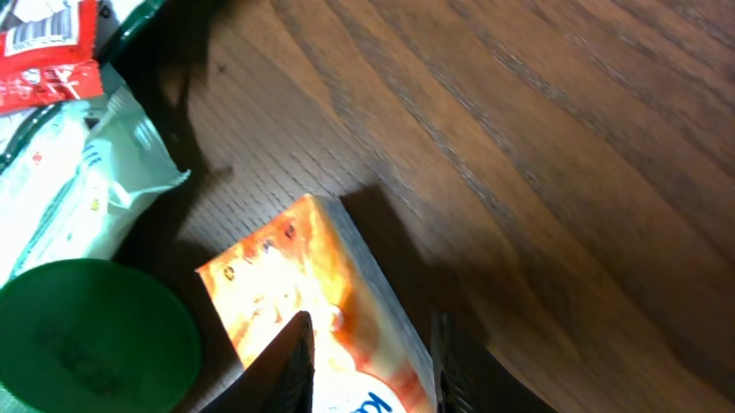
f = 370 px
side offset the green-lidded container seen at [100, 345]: Left 3.4 in
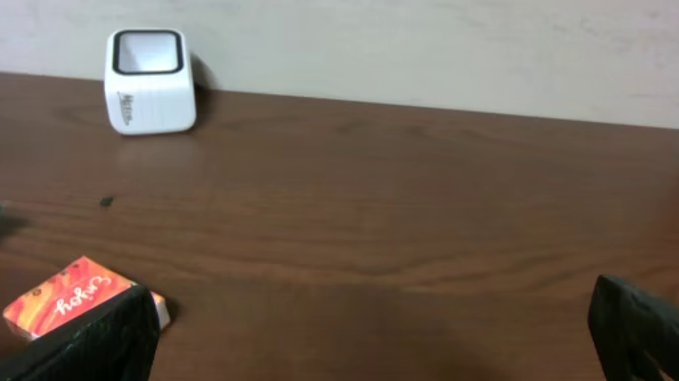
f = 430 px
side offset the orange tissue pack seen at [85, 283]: Left 6.7 in
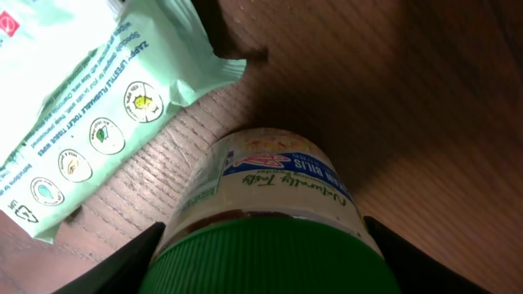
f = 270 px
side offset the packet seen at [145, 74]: Left 1.3 in
